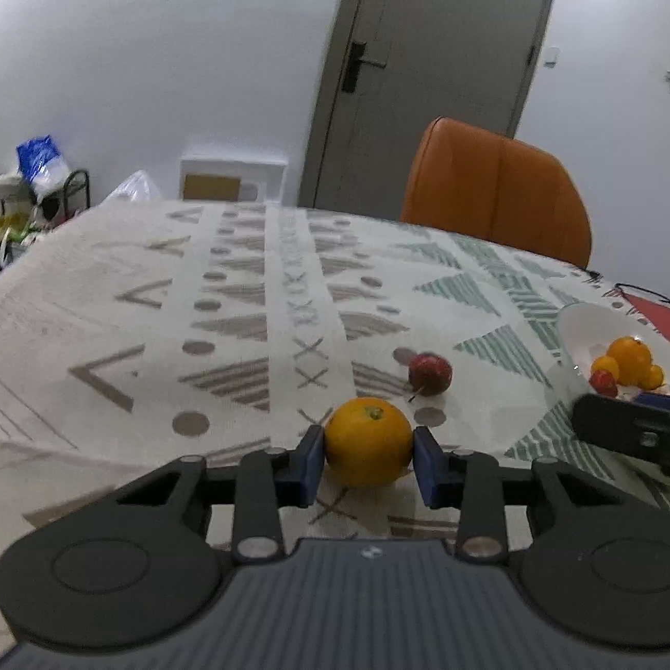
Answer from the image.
- How much is the width of the small red fruit in cm? Number only.
= 2.5
- From this vantage point, how far off is the small red fruit in cm? Number only.
= 21.2
- what is distance between the worktop at (117, 320) and the orange at (368, 442)
Measure in cm. Number only.
= 18.0
- Order the worktop and the orange by distance to the camera: which is closest?
= orange
